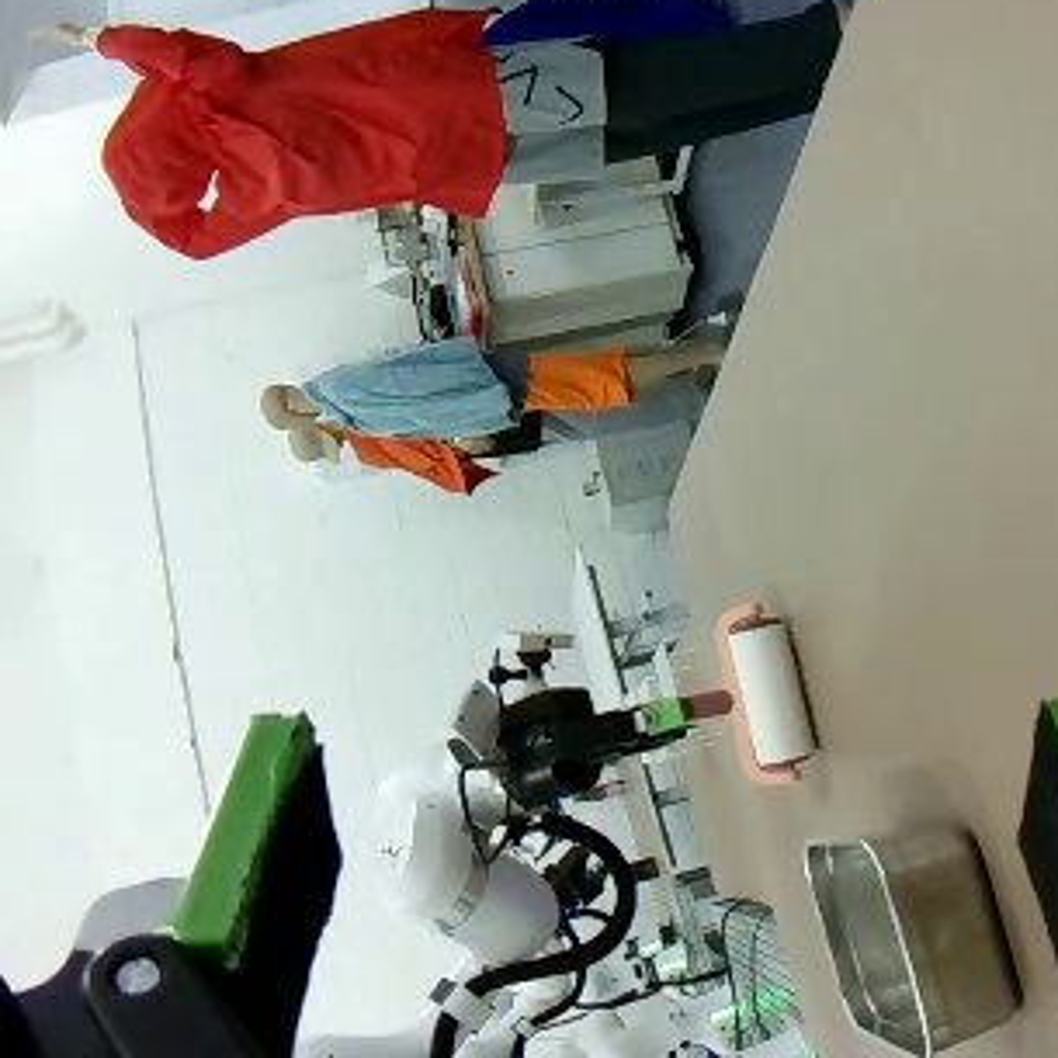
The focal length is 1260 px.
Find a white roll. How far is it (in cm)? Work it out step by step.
Position in the image: (768, 671)
Opposite edges: (755, 628), (787, 759)
Span in the image = sqrt((787 - 755)**2 + (759 - 628)**2) = 135 px
Real span ~ 10.0 cm
Distance = focal length * real span / span in the image = 1260 * 10.0 / 135 = 93.3 cm
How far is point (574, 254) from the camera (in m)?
4.308
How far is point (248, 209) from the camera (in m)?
2.349
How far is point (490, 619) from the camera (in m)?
4.864
